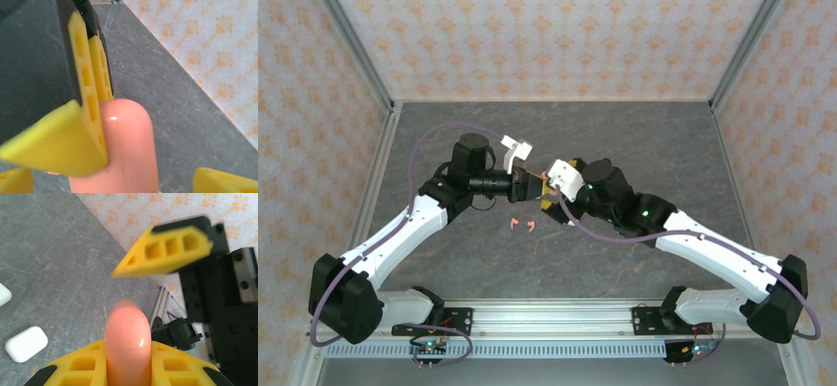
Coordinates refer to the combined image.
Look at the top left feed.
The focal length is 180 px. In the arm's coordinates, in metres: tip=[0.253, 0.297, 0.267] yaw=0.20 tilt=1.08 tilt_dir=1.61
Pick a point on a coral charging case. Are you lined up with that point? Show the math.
Coral charging case: pixel (124, 156)
Going straight down, the gripper lands at: (113, 176)
Gap right in the picture ≈ -0.003 m
Gap up in the picture ≈ 0.003 m
Picture right, in the arm's axes = (cos(yaw), sin(yaw)) = (cos(0.20), sin(0.20)) = (0.980, 0.199)
Picture up, in the arm's axes = (-sin(yaw), cos(yaw)) = (-0.199, 0.980)
Move = gap right × picture right + gap up × picture up = -0.003 × (0.980, 0.199) + 0.003 × (-0.199, 0.980) = (-0.004, 0.002) m
New position = tip + move = (0.253, 0.297) + (-0.004, 0.002) = (0.249, 0.299) m
Length of the move = √((-0.004)² + 0.002²) = 0.004 m
Lined up (within 0.02 m)? 0.004 < 0.02, so yes
